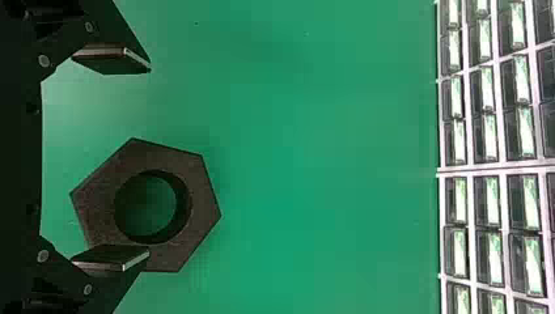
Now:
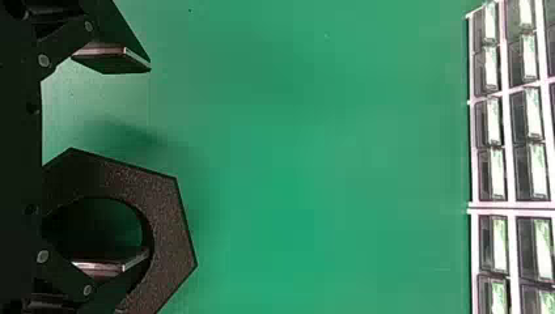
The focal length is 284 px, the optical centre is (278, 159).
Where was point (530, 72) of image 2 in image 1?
[485, 53]
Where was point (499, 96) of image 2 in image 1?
[461, 74]
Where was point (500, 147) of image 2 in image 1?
[462, 119]
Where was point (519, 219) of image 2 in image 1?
[475, 178]
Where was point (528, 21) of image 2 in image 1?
[483, 7]
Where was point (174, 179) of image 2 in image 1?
[200, 156]
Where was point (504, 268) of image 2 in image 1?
[464, 219]
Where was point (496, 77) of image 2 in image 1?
[459, 58]
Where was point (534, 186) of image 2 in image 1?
[487, 150]
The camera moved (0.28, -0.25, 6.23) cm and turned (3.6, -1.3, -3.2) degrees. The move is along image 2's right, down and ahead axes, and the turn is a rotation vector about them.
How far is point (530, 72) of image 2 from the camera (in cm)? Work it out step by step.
Same point in image 1: (485, 53)
Lens distortion: small
Corrected for the turn = (485, 53) rotated by (-3.6, 1.3, 3.2) degrees = (496, 83)
Disparity in x = 496 - 530 = -34 px
Pixels from centre = 496 - 278 = 218 px
Depth = (focal length × move right - pixels from centre × move ahead) / disparity = (284 × 0.28 - 218 × 6.23) / (-34) = (79.52 - 1358.14) / (-34) = -1278.62 / (-34) = 37.6 cm
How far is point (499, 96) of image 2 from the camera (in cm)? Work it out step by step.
Same point in image 1: (461, 74)
Lens distortion: small
Corrected for the turn = (461, 74) rotated by (-3.6, 1.3, 3.2) degrees = (471, 102)
Disparity in x = 471 - 499 = -28 px
Pixels from centre = 471 - 278 = 193 px
Depth = (focal length × move right - pixels from centre × move ahead) / disparity = (284 × 0.28 - 193 × 6.23) / (-28) = (79.52 - 1202.39) / (-28) = -1122.87 / (-28) = 40.1 cm
